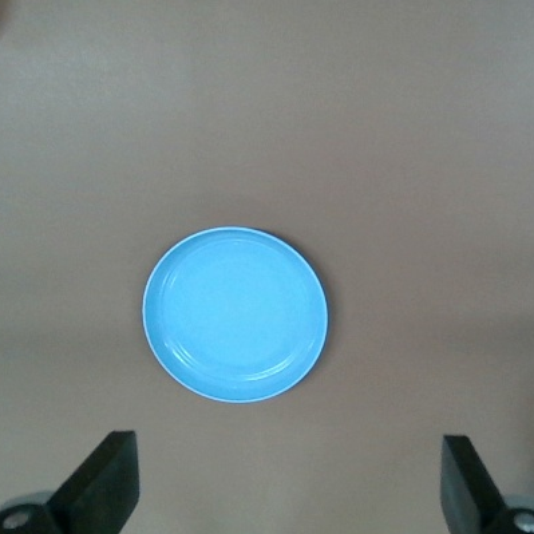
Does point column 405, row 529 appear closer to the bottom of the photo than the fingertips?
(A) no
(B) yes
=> B
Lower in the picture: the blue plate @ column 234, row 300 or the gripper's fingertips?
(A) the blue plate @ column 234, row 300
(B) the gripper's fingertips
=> B
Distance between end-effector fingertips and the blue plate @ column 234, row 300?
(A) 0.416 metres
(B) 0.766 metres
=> A
